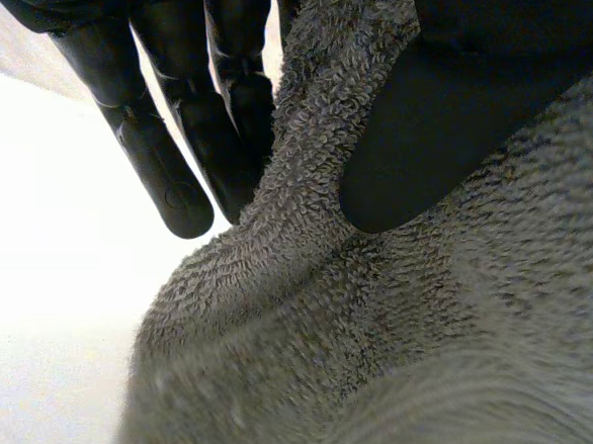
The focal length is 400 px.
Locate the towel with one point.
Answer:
[375,339]

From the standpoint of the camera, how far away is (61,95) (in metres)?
0.599

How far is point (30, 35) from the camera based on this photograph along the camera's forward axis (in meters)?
0.539

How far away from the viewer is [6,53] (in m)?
0.531

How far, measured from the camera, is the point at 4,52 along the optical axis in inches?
20.82

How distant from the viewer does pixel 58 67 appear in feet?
1.899
